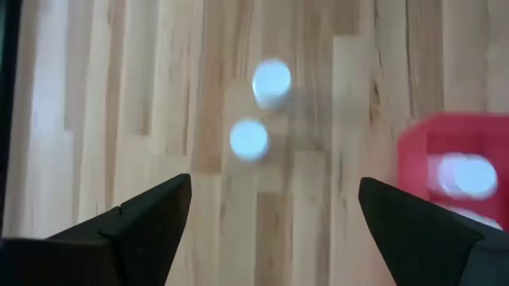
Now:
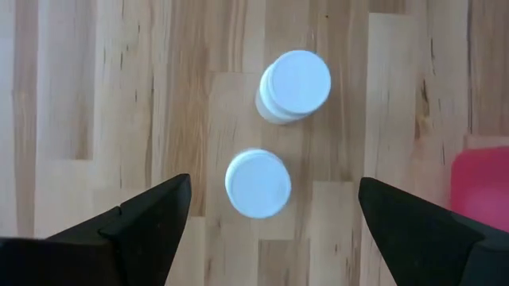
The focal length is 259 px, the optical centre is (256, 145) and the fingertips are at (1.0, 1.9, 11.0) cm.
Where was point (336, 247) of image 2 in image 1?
[312, 199]
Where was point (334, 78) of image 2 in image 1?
[308, 83]
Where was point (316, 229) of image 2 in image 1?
[297, 187]
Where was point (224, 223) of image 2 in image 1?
[233, 179]
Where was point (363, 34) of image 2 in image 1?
[329, 51]
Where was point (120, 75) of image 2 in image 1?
[169, 83]
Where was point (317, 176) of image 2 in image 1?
[298, 148]
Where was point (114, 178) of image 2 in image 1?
[164, 148]
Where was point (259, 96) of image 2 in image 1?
[254, 92]
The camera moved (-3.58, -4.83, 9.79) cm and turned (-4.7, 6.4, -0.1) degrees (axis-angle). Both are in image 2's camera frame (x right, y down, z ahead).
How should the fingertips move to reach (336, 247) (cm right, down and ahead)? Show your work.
In image 1: (312, 199)
Lens distortion: small
With the camera's turn undone = (312, 199) rotated by (4.7, -6.4, 0.1) degrees = (282, 176)
Disparity in y = 176 - 247 = -71 px
Pixels from centre = 176 - 145 = 31 px
Depth = (focal length * move down - pixels from centre * move ahead) / disparity = (259 * (-4.83) - 31 * 9.79) / (-71) = (-1250.97 - 303.49) / (-71) = -1554.46 / (-71) = 21.9 cm
Right of the camera = (x - centre x) * depth / focal length = (336 - 256) * 21.9 / 259 = 6.8 cm
Down from the camera = (y - centre y) * depth / focal length = (247 - 145) * 21.9 / 259 = 8.6 cm
From the fingertips = (right, down, depth) - fingertips = (6.8, 8.6, 21.9) - (1.0, 1.9, 11.0) = (5.8, 6.7, 10.9) cm
Between the fingers? no
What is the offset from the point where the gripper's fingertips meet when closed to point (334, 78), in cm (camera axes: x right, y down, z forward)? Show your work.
In image 1: (308, 83)
Lens distortion: small
With the camera's turn undone = (308, 83) rotated by (4.7, -6.4, 0.1) degrees = (279, 61)
Disparity in x = 279 - 334 = -55 px
Pixels from centre = 279 - 256 = 23 px
Depth = (focal length * move right - pixels from centre * move ahead) / disparity = (259 * (-3.58) - 23 * 9.79) / (-55) = (-927.22 - 225.17) / (-55) = -1152.39 / (-55) = 21.0 cm
Right of the camera = (x - centre x) * depth / focal length = (334 - 256) * 21.0 / 259 = 6.3 cm
Down from the camera = (y - centre y) * depth / focal length = (78 - 145) * 21.0 / 259 = -5.4 cm
From the fingertips = (right, down, depth) - fingertips = (6.3, -5.4, 21.0) - (1.0, 1.9, 11.0) = (5.3, -7.3, 10.0) cm
Between the fingers? no
